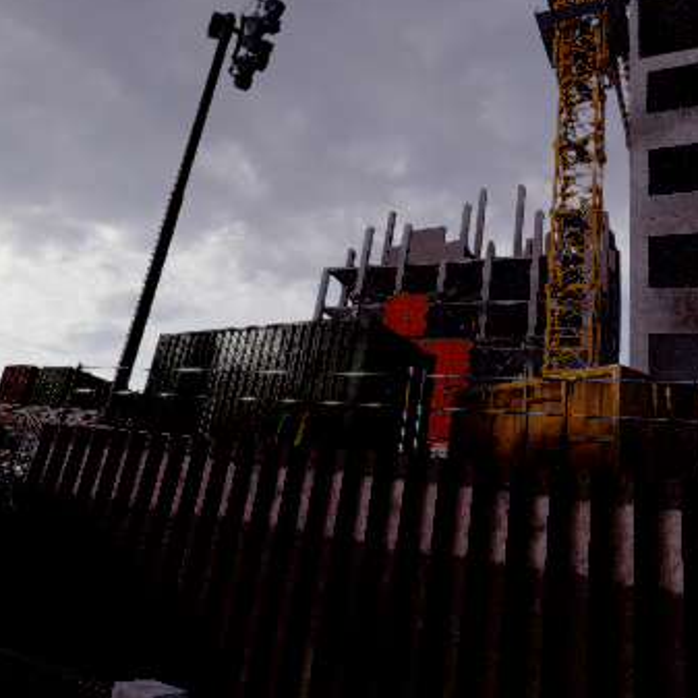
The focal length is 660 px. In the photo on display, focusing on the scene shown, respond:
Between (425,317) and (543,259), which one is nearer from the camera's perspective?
(543,259)

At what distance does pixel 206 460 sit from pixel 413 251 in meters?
54.7

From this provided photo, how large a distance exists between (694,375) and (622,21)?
89.8 feet

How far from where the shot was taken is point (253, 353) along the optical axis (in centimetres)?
1359

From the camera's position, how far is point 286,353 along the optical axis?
13.0m

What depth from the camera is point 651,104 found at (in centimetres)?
3011

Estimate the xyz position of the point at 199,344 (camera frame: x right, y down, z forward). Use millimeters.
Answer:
(-3313, -153, 14730)

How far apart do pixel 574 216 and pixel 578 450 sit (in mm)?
33335

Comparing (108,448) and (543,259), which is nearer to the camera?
(108,448)

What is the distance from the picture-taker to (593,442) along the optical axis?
967 cm

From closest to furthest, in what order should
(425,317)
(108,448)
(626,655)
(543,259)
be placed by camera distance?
(626,655), (108,448), (543,259), (425,317)

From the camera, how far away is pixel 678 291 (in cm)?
2419

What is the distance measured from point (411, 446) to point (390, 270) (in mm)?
48954

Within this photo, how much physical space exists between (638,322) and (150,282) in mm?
17974

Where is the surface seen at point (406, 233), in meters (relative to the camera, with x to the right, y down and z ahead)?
(5.32, -10.90, 60.31)

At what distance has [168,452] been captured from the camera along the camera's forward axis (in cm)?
1184

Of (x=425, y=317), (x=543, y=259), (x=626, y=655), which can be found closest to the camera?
(x=626, y=655)

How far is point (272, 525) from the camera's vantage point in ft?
34.1

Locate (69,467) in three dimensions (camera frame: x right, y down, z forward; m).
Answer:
(-5.36, 2.19, 12.93)

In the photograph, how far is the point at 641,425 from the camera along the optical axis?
9.59 m

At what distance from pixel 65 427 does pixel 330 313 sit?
50.1 m

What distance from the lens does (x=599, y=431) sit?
31.8 ft
